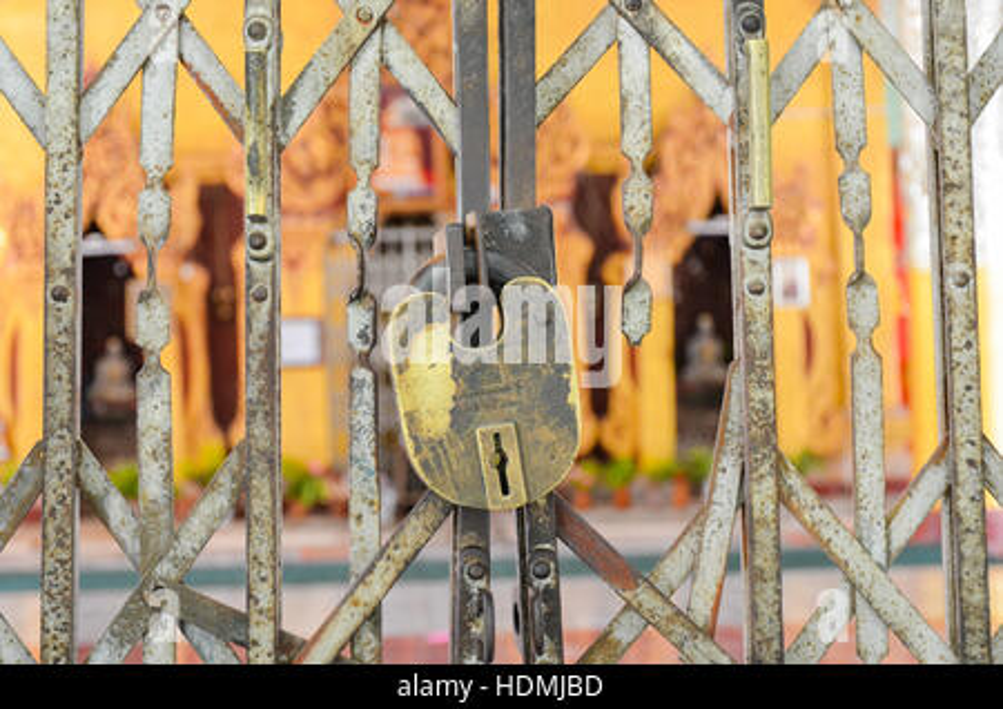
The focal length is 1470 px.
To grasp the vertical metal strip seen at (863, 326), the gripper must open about 0.6in.
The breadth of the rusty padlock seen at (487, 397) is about 3.5in.
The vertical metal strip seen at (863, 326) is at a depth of 31.0in.
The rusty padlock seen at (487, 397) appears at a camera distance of 28.8in.
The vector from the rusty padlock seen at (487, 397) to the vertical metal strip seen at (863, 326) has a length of 8.3in.
